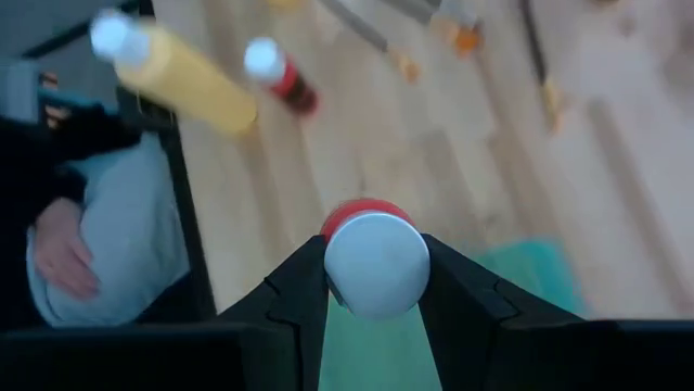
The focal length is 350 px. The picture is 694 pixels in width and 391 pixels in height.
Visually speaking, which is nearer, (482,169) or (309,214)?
(482,169)

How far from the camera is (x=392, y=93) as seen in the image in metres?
0.344

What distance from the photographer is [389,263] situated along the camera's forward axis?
8.8 centimetres

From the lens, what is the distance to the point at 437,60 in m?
0.337

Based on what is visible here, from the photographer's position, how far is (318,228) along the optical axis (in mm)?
348

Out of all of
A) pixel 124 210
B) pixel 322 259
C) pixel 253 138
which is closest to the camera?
pixel 322 259

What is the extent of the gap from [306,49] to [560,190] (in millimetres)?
279

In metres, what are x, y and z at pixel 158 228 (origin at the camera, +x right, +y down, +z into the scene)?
(-0.257, 0.049, 0.486)

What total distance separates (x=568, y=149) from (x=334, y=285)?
0.295 m

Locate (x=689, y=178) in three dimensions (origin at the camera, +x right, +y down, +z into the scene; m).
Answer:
(0.274, -0.011, 0.278)

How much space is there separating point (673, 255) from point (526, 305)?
1.021 feet

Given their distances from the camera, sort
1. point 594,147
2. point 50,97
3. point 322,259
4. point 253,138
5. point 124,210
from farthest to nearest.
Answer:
point 50,97
point 124,210
point 253,138
point 594,147
point 322,259

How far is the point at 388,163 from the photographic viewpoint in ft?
1.108

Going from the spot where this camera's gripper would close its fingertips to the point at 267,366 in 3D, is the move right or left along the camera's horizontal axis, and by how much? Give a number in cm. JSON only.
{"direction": "left", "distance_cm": 2.1}

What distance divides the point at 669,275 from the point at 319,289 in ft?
1.074

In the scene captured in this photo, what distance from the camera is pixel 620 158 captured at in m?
0.291

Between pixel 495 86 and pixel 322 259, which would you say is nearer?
pixel 322 259

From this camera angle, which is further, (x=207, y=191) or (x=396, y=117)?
(x=207, y=191)

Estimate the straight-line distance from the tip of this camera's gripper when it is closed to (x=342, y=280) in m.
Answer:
0.024

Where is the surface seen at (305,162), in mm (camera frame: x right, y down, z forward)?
(-40, -31, 358)

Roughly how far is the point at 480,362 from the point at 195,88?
0.952 feet

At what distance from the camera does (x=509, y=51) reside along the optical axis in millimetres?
321

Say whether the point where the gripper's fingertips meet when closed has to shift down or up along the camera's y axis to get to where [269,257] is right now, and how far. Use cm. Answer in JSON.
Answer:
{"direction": "down", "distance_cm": 4.7}

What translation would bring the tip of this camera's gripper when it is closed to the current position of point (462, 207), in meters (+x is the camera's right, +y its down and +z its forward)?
(0.095, -0.005, 0.208)

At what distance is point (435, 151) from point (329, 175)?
104mm

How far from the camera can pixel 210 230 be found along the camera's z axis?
375mm

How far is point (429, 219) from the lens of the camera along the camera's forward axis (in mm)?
323
